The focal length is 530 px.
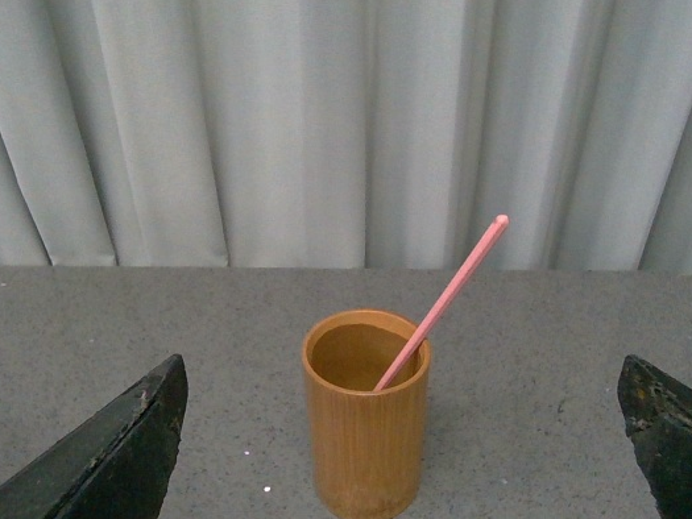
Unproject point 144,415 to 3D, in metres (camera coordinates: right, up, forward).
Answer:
(-0.031, -0.024, 0.082)

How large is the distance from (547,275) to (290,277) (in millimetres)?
312

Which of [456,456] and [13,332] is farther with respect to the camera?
[13,332]

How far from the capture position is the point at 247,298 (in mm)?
597

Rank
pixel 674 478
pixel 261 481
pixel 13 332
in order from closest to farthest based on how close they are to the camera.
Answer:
1. pixel 674 478
2. pixel 261 481
3. pixel 13 332

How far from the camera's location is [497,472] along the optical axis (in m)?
0.403

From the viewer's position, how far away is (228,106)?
0.577 meters

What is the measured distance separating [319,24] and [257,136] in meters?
0.143

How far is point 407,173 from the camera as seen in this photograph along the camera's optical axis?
620 millimetres

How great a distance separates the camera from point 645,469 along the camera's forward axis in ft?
0.300

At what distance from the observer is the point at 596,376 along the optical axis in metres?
0.490

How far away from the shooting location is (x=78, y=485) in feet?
0.221

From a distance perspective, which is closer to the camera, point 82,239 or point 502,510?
point 502,510

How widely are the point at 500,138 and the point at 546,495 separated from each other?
0.396 m

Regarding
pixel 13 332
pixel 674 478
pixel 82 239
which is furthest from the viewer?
pixel 82 239

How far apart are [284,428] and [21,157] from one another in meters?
0.410

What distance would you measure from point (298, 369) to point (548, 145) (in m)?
0.372

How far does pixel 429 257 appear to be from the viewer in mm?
665

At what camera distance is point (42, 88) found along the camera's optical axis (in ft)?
1.749

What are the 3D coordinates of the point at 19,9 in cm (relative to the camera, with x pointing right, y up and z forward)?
(-31.2, 23.9, 49.4)

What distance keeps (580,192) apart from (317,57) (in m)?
0.374

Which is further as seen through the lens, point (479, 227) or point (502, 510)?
point (479, 227)

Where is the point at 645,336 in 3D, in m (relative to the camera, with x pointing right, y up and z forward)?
(0.310, -0.080, 0.539)
